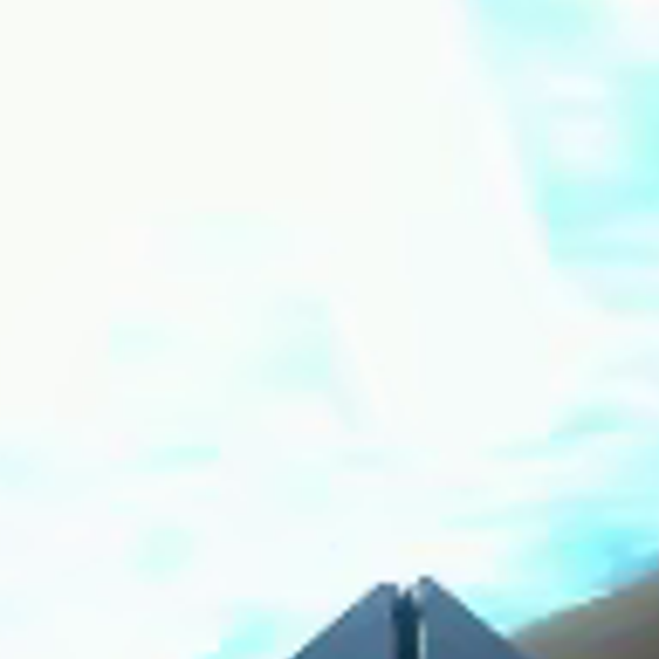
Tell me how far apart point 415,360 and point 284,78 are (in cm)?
7.1

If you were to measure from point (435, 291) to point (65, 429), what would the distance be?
0.300 ft

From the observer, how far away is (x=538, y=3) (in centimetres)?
39.4

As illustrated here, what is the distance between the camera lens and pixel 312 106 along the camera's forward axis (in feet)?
1.231

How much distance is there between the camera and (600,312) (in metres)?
0.400

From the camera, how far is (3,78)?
0.352 m

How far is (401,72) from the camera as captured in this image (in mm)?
382

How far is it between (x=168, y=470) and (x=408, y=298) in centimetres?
6.9

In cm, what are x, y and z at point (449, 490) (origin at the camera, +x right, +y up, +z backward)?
(2.8, -3.8, -38.6)

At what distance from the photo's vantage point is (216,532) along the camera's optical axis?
368 millimetres

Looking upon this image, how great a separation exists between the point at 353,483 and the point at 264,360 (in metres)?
0.036

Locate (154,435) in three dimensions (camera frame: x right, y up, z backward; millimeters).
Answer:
(-38, -23, -363)

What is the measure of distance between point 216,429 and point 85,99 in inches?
3.05

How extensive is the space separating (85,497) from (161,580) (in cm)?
2.5

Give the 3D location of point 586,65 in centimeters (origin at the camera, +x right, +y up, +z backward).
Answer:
(6.2, 6.4, -39.8)

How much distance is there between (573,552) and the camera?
398 millimetres

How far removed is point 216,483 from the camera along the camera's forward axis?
0.368 m

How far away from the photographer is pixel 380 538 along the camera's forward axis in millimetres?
381
